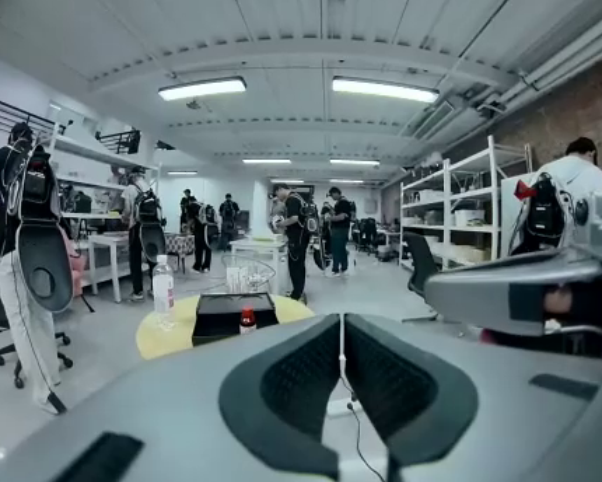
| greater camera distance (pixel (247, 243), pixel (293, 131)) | pixel (293, 131) |
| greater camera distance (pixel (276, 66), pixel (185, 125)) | pixel (185, 125) |
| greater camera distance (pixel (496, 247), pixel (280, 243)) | pixel (280, 243) |
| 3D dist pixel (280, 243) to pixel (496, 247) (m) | 2.40 |
